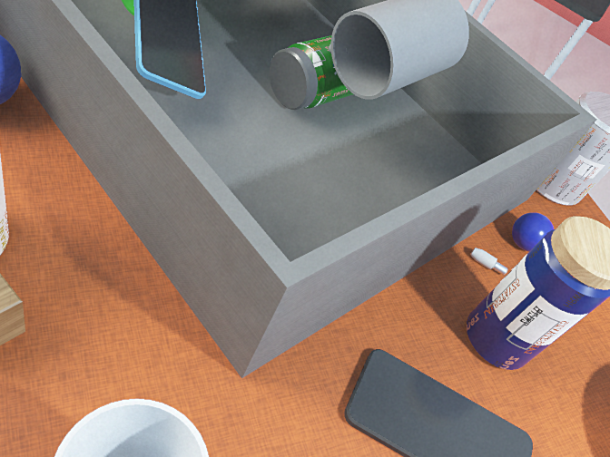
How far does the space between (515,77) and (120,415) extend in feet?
1.63

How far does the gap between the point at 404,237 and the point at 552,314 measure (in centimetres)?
12.4

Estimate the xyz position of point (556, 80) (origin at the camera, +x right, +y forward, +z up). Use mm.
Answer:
(1126, 2669, 664)

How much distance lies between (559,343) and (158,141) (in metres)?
0.40

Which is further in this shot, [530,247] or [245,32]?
[245,32]

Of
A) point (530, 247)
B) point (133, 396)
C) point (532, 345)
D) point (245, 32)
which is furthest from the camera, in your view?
point (245, 32)

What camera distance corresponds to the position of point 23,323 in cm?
39.5

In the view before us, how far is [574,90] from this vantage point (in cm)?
265.8

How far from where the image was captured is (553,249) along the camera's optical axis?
0.42m

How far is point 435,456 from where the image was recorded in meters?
0.43

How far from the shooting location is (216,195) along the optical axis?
0.37 meters

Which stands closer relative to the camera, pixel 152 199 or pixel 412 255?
pixel 152 199

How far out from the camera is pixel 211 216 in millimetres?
379

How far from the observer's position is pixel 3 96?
0.50 m

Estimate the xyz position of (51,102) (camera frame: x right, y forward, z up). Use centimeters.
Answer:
(-21.8, 51.8, 10.8)

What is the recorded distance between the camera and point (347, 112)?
0.66 m

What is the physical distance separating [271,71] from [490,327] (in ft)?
1.10
